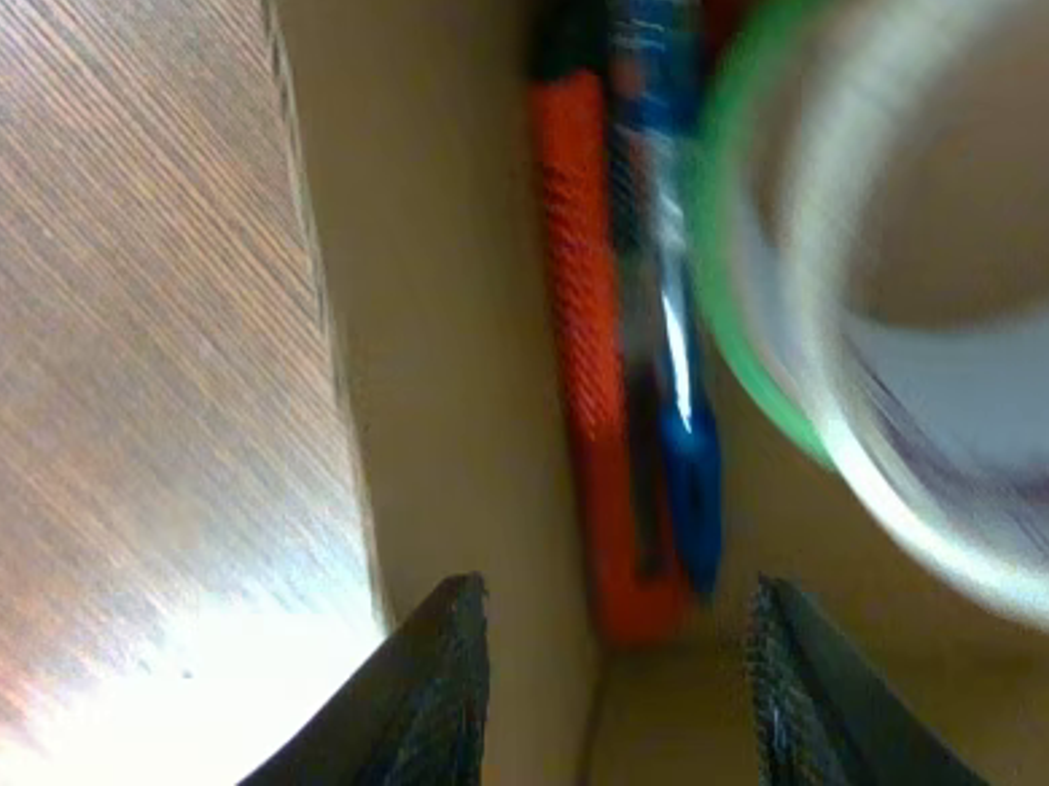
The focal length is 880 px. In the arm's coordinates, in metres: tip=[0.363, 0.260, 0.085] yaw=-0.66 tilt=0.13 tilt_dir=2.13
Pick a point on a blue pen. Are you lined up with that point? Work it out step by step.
Blue pen: pixel (657, 44)
Where the gripper would land: (674, 328)
Offset right in the image ≈ -0.004 m
Offset up in the image ≈ 0.053 m
Image right, in the arm's axes = (cos(yaw), sin(yaw)) = (cos(-0.66), sin(-0.66)) = (0.790, -0.613)
Image up, in the arm's axes = (-sin(yaw), cos(yaw)) = (0.613, 0.790)
Move = offset right × image right + offset up × image up = -0.004 × (0.790, -0.613) + 0.053 × (0.613, 0.790) = (0.029, 0.044) m
Target = tip + move = (0.363, 0.260) + (0.029, 0.044) = (0.392, 0.304) m
Length of the move = √(0.029² + 0.044²) = 0.053 m
Lined up (within 0.02 m)? 0.053 ≥ 0.02, so no
